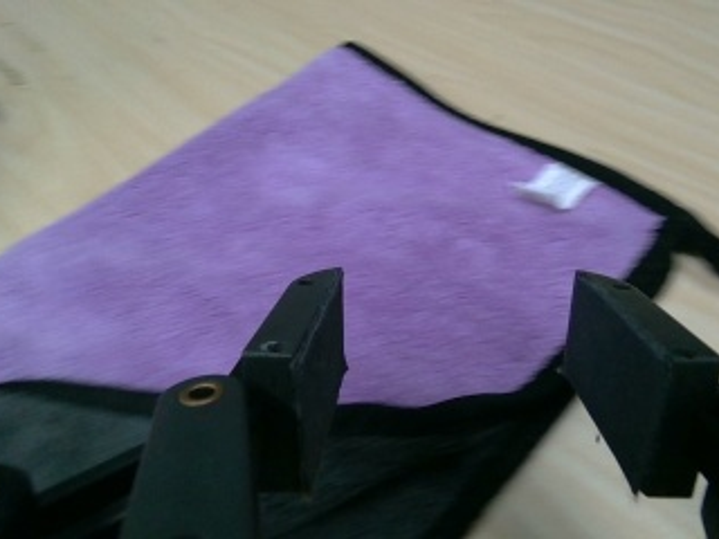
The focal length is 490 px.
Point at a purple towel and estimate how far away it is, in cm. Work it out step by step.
Location: (340, 176)
Edge pixels: (52, 226), (659, 226)
Size in pixels = 659 - 52 = 607 px
Actual size ≈ 24.3 cm
Depth = focal length × actual size / size in pixels = 490 × 24.3 / 607 = 19.6 cm
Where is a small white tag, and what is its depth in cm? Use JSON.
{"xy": [558, 185], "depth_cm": 19.9}
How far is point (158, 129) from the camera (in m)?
0.260
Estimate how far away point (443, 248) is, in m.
0.188
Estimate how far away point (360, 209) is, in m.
0.202
